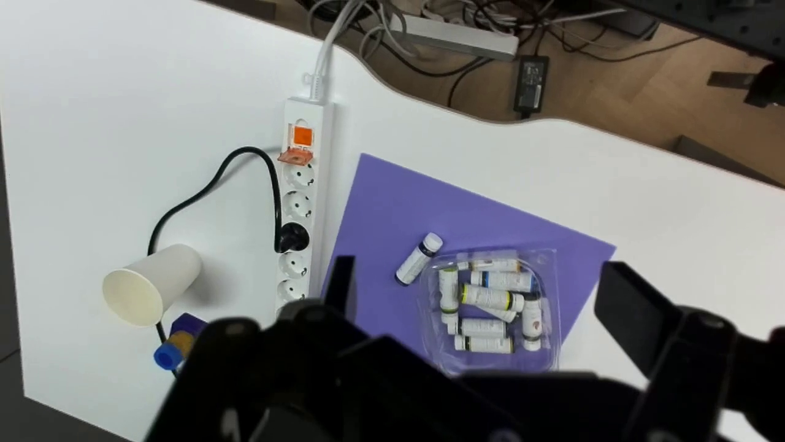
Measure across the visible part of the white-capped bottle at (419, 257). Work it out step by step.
Physical size ≈ 7.9 cm
Edges: (399, 282), (437, 236)
Apparent size = √((437 − 399)² + (282 − 236)²) = 60 px
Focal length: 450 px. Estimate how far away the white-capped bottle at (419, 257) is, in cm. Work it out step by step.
Depth = focal length × physical size / apparent size = 450 × 7.9 / 60 = 59.2 cm
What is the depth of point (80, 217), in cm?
68.4
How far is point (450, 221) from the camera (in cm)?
56.3
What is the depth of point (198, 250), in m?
0.663
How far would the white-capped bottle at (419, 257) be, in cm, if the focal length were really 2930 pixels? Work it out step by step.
Depth = focal length × physical size / apparent size = 2930 × 7.9 / 60 = 385.8 cm
